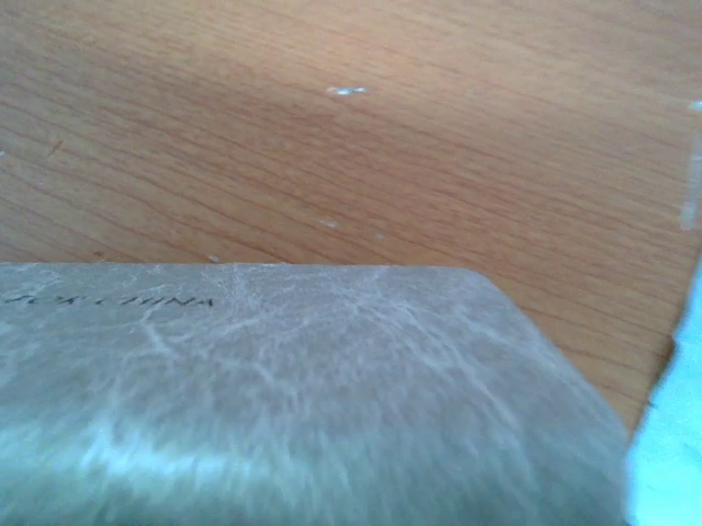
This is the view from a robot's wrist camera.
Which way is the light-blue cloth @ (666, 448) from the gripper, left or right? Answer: right
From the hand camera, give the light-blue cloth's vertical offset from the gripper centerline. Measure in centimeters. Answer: down by 1.9
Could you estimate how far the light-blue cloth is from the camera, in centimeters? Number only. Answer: 10.8
